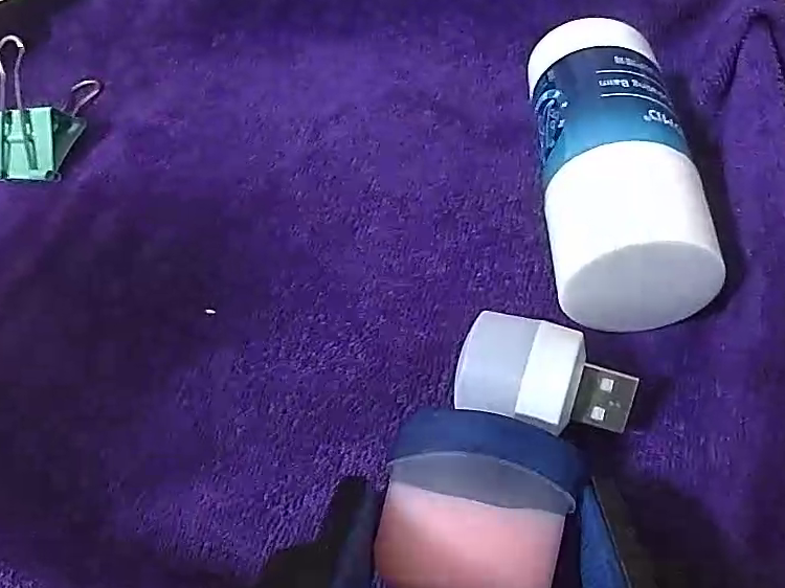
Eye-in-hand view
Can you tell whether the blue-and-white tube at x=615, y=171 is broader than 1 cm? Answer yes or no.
yes
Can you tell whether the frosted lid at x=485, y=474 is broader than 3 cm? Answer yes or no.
no
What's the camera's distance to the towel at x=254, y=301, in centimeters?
15.7 cm
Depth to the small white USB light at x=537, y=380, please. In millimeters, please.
118 mm
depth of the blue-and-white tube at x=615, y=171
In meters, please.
0.126 m
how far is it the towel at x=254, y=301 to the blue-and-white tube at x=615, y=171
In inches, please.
3.7 in
